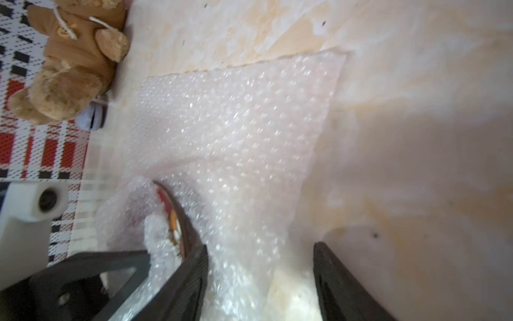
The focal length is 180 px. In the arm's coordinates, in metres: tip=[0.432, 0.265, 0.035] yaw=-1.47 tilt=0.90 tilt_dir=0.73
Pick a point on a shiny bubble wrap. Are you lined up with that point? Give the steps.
Shiny bubble wrap: pixel (228, 127)
Where the gripper would land, going straight down: (278, 252)
Gap right in the picture ≈ -0.045 m
Gap up in the picture ≈ 0.086 m
Picture right, in the arm's axes = (cos(yaw), sin(yaw)) = (cos(-1.47), sin(-1.47)) = (0.101, -0.995)
Picture up, in the arm's axes = (-sin(yaw), cos(yaw)) = (0.995, 0.101)
Move = gap right × picture right + gap up × picture up = -0.045 × (0.101, -0.995) + 0.086 × (0.995, 0.101) = (0.081, 0.053) m
Goal = tip + move = (0.432, 0.265) + (0.081, 0.053) = (0.513, 0.318) m
Distance to move = √(0.081² + 0.053²) = 0.097 m
Lined up (within 0.02 m)? 0.097 ≥ 0.02, so no
